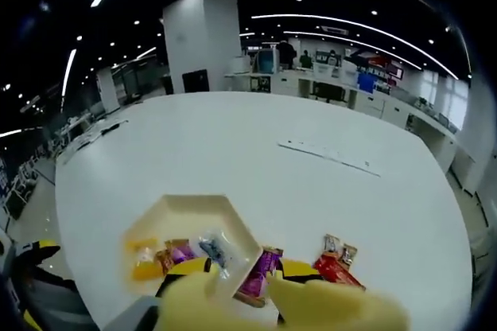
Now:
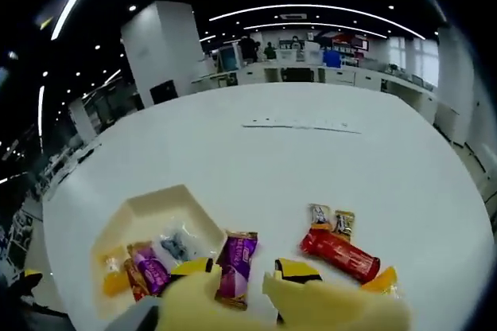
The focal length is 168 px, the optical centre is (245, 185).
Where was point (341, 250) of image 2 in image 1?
[341, 275]
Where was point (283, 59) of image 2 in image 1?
[319, 73]
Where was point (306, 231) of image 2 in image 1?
[319, 256]
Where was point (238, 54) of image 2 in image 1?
[276, 59]
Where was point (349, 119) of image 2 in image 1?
[372, 158]
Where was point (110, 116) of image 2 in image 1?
[136, 91]
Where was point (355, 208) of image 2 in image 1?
[359, 244]
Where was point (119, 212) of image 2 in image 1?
[156, 205]
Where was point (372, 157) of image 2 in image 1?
[383, 201]
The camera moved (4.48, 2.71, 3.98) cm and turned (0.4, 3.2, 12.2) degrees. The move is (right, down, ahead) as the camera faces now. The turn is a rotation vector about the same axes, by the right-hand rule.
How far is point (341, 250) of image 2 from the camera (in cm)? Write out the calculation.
Match in image 1: (341, 275)
Lens distortion: too large to triangulate
Estimated depth ≈ 14.0 cm
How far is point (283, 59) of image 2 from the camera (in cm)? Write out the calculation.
Match in image 1: (319, 73)
Lens distortion: too large to triangulate
Estimated depth ≈ 164.6 cm
